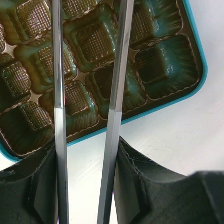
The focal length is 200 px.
How far must you still advance to be level with the teal box located at (191, 89)?
=> approximately 33mm
What lateral offset do the fingertips have to make up to be aligned with the teal box located at (191, 89)?
=> 82mm to the right
